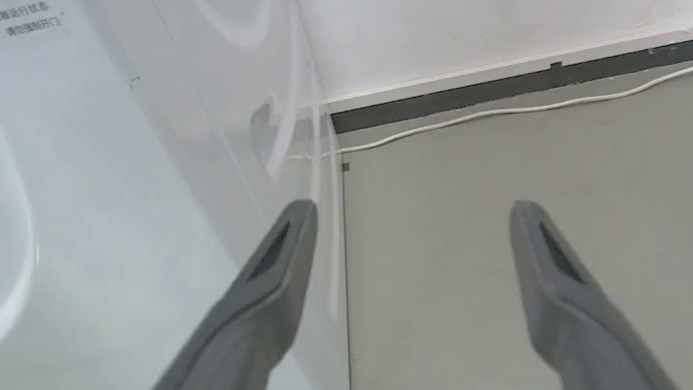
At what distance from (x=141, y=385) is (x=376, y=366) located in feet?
0.83

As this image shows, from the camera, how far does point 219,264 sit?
29.3cm

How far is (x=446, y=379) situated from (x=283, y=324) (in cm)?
48.1

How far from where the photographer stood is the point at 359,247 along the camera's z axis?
2.227 ft

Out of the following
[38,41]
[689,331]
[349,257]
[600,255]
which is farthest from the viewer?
[349,257]

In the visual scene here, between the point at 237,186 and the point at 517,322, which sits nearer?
the point at 237,186

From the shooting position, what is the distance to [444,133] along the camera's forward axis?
808mm

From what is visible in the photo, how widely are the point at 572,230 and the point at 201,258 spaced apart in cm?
49.0

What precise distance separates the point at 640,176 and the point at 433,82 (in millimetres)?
355

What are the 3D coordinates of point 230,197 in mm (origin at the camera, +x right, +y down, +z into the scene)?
(-68, 1, 294)

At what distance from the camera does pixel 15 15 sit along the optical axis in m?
0.19

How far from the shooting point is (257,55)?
1.389 feet

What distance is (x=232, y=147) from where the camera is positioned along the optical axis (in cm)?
31.6

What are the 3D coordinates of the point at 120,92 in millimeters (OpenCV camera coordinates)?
(-96, -44, 217)

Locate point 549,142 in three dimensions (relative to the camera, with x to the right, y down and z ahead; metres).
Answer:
(0.314, -0.083, 0.727)

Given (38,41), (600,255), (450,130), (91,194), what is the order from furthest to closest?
(450,130) > (600,255) > (91,194) > (38,41)

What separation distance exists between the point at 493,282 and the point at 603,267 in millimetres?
133

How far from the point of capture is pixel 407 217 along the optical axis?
0.70 m

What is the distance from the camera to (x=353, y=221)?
718 mm

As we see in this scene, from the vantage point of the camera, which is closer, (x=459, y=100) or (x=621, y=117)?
(x=621, y=117)

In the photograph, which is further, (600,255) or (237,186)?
(600,255)

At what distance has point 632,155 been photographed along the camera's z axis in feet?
2.19

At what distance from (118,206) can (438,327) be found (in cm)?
40.3
